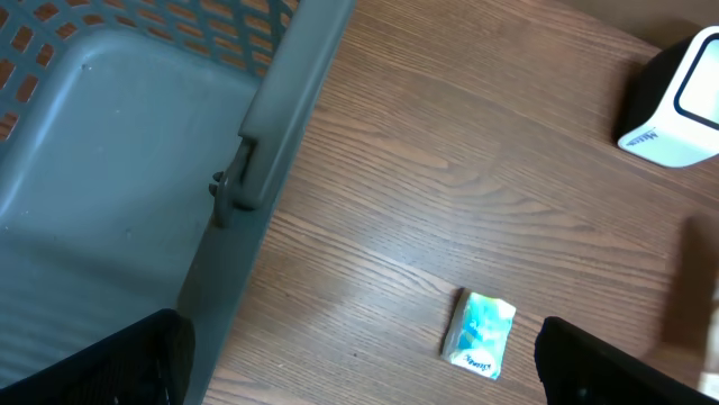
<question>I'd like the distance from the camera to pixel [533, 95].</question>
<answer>43.0 centimetres</answer>
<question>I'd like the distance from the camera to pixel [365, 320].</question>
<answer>37.3 centimetres</answer>
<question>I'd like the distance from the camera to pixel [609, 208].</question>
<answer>42.1 centimetres</answer>
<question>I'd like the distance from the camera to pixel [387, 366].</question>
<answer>36.9 centimetres</answer>
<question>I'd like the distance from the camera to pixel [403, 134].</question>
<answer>40.5 centimetres</answer>
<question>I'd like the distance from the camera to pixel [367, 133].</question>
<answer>40.0 centimetres</answer>
